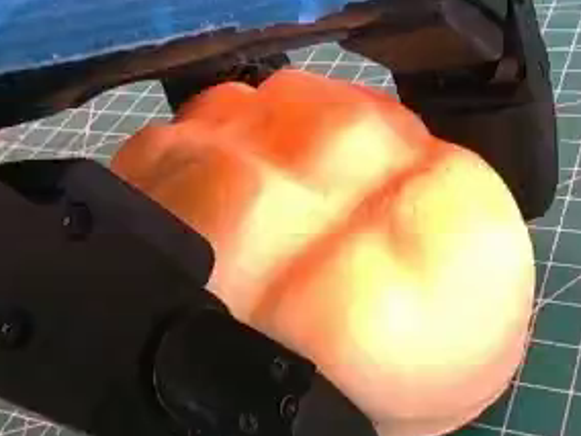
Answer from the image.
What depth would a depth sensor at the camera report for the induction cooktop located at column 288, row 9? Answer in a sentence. I can't find the induction cooktop in this picture.
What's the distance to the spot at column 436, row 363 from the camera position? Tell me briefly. Looks like 12.3 cm.
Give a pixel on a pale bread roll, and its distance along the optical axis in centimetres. column 363, row 260, 12.4 cm
